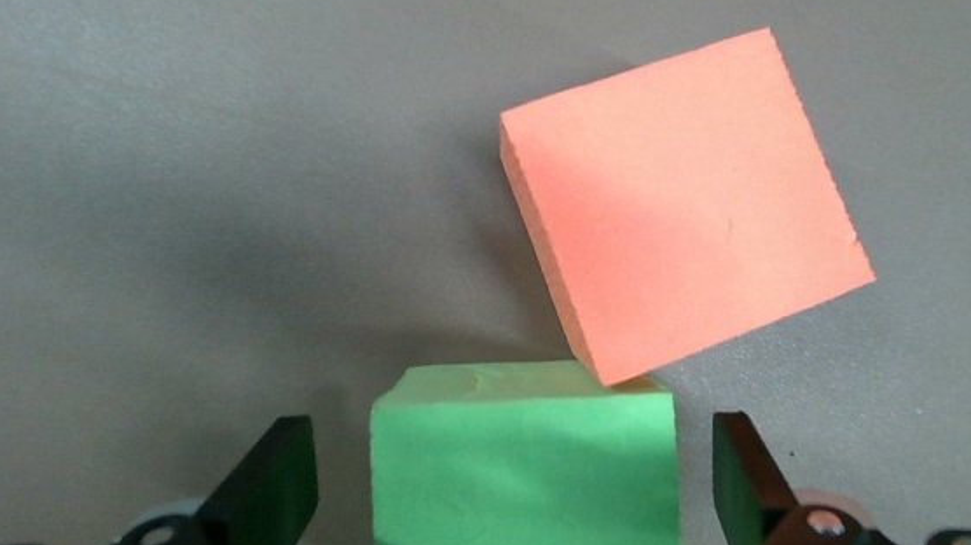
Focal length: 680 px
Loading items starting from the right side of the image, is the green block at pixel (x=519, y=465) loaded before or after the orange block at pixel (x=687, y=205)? after
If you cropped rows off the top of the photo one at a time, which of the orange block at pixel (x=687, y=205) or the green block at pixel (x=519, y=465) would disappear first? the orange block
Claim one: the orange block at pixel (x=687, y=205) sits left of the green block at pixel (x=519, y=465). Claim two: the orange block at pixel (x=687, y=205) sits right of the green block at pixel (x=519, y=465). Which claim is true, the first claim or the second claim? the second claim
